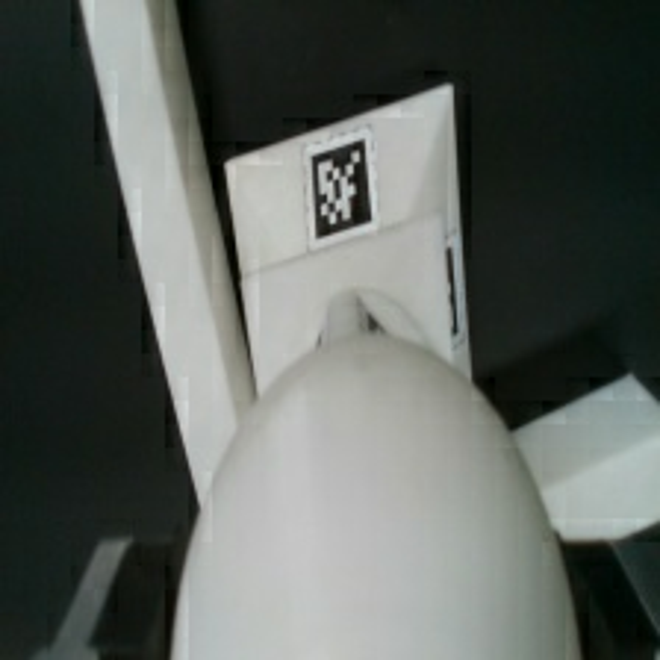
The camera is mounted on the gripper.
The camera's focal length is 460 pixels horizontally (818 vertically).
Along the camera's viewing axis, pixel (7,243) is 7.6 inches out.
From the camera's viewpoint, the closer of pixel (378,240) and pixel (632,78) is pixel (378,240).
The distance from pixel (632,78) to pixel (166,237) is 6.9 inches.
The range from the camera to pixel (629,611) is 2.8 inches.
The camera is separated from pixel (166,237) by 6.4 inches.
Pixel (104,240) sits 7.6 inches from the camera.
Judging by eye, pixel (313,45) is 7.0 inches from the camera.
